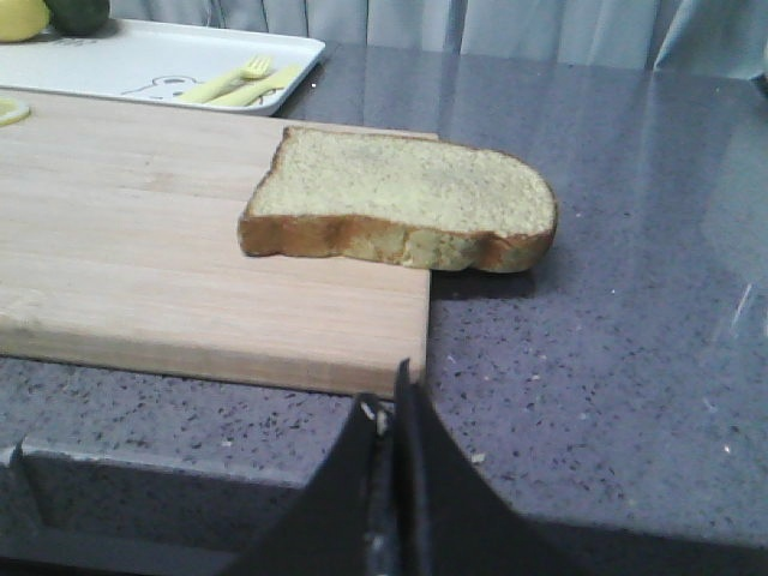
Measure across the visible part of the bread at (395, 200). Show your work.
True size ≈ 14.1 cm
Edge pixels: (256, 189), (556, 213)
Size in pixels = √((556 - 256)² + (213 - 189)²) = 301 px
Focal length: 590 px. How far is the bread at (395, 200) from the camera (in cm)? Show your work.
Distance = focal length · true size / size in pixels = 590 · 14.1 / 301 = 27.6 cm
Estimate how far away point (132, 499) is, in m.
0.18
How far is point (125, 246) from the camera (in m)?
0.25
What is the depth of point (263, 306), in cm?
22.4
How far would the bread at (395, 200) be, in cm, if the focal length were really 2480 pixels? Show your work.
Distance = focal length · true size / size in pixels = 2480 · 14.1 / 301 = 116.2 cm
